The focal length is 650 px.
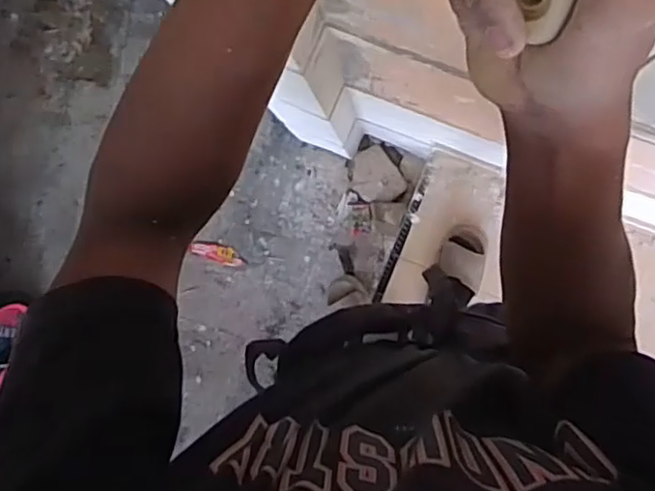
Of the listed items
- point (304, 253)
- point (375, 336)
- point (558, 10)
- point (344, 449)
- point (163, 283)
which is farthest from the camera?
point (304, 253)

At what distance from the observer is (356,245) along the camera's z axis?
72.85 inches

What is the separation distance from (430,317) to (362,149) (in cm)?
123.7

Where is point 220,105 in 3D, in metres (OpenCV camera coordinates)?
(-0.048, -0.063, 0.294)

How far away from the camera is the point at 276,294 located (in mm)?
1915

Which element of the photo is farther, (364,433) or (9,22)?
(9,22)

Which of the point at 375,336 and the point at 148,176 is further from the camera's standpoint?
the point at 375,336

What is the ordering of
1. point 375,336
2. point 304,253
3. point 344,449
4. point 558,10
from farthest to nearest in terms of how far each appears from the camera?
point 304,253, point 375,336, point 344,449, point 558,10

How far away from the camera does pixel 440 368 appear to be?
1.536 ft

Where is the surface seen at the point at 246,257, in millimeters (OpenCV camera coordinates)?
(-238, 36, 1911)

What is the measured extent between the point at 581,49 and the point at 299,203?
166.5cm

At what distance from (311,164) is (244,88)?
1.565 m

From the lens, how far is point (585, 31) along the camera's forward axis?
0.674ft

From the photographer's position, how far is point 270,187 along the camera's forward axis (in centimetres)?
187.7

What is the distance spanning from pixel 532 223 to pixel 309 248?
1.544 metres

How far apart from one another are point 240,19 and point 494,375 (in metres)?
0.311

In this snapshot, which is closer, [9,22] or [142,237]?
[142,237]

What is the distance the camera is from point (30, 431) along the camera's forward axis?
28.8 cm

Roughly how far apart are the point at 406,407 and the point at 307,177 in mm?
1496

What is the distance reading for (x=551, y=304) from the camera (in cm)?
38.3

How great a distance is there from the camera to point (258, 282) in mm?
1918

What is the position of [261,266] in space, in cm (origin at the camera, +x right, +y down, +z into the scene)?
(-19.5, 6.1, 190.5)

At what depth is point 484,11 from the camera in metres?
0.214
